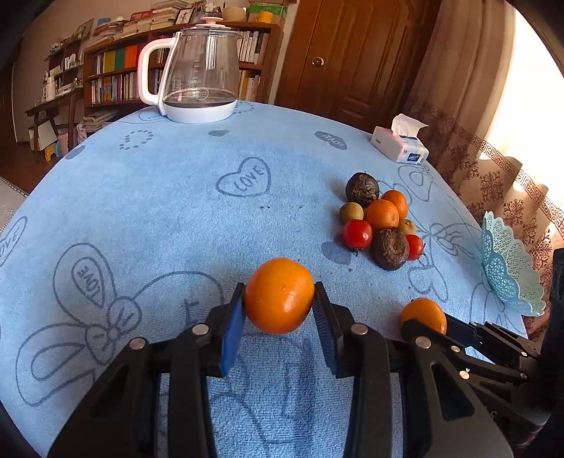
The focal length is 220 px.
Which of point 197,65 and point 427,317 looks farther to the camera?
point 197,65

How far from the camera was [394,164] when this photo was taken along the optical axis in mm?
383

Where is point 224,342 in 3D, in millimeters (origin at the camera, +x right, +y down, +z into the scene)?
(-21, 41, 72)

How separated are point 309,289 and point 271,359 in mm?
53

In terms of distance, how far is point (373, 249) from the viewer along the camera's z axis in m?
0.191

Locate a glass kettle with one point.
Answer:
[197, 74]

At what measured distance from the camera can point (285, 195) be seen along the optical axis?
0.755 feet

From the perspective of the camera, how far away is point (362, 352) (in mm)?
64

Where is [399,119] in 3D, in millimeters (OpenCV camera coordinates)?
(258, -244, 369)

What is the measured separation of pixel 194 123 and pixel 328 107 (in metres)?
1.170

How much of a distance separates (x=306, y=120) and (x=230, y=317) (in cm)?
46.1

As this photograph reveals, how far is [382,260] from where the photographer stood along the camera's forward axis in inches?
7.18

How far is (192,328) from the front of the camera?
78 mm

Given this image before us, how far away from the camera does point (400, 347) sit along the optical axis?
0.068 meters

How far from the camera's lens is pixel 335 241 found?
199 mm

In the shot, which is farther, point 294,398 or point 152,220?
point 152,220

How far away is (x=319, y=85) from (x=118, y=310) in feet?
4.750

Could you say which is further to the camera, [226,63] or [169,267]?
[226,63]
